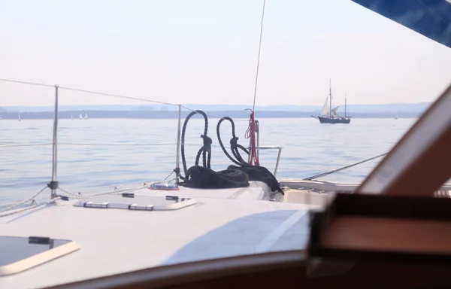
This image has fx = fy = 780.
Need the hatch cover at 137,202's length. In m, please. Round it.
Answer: ~0.71 m
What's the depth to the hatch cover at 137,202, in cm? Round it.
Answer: ~467 cm
